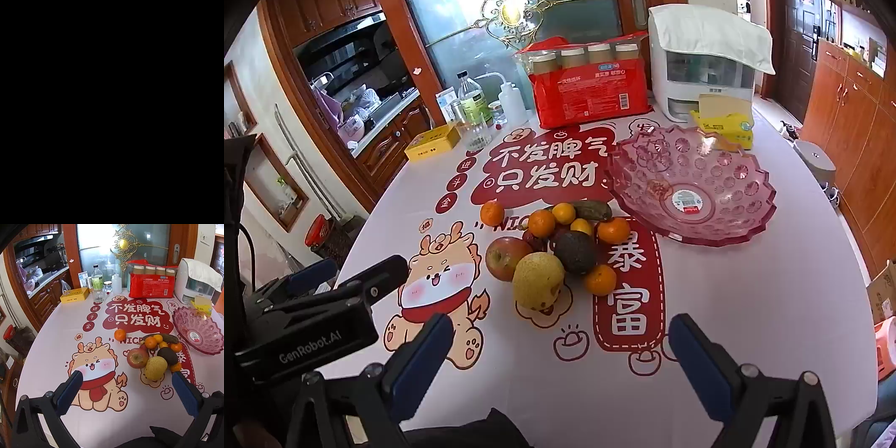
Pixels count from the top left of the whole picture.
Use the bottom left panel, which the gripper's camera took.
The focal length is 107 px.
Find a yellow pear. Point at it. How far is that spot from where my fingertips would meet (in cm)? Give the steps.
Where the fingertips would meet: pixel (125, 369), depth ≈ 13.1 cm
Yellow pear: pixel (155, 368), depth ≈ 26.9 cm
Ahead = object depth - fingertip depth = 26.9 - 13.1 = 13.8 cm
Right of the fingertips ≈ 7.9 cm
Down from the fingertips ≈ 3.6 cm
Distance = sqrt(ahead^2 + right^2 + down^2) = sqrt(13.8^2 + 7.9^2 + 3.6^2) = 16.3 cm
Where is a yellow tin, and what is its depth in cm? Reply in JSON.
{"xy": [74, 295], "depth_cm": 56.4}
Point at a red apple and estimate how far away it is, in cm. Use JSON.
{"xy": [137, 357], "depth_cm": 30.3}
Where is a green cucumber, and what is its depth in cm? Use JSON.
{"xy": [168, 338], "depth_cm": 35.5}
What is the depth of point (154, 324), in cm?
46.3
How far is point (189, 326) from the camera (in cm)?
45.0
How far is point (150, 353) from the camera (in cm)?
37.1
